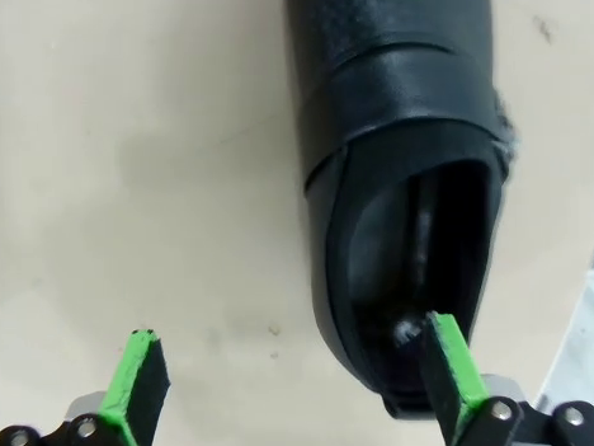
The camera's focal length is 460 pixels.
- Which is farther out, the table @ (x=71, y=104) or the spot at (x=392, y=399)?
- the table @ (x=71, y=104)
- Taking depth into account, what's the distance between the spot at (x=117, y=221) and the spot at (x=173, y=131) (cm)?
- 5.7cm
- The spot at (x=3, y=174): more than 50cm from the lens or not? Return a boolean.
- false
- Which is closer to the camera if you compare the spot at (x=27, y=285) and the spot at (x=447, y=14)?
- the spot at (x=447, y=14)
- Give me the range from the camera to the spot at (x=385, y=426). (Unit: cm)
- 33.0cm
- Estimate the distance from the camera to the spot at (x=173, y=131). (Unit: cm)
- 20.5cm
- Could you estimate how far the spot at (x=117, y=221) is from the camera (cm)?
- 22.3cm
